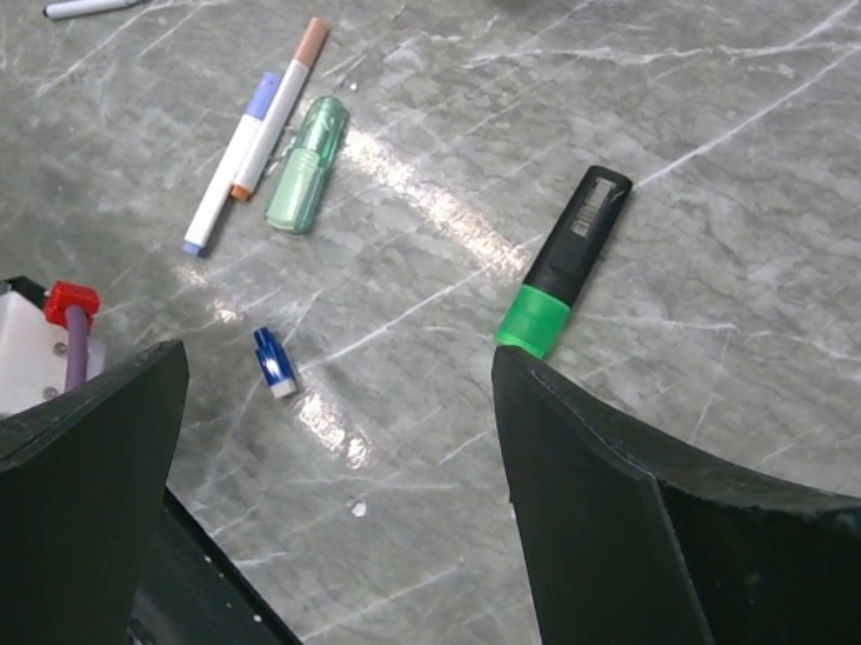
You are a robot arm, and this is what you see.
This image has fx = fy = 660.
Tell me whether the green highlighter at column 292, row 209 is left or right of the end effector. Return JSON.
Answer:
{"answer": "left"}
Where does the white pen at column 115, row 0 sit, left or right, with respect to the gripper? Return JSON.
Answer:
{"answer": "left"}
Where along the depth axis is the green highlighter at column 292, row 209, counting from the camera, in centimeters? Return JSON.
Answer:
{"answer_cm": 37.9}
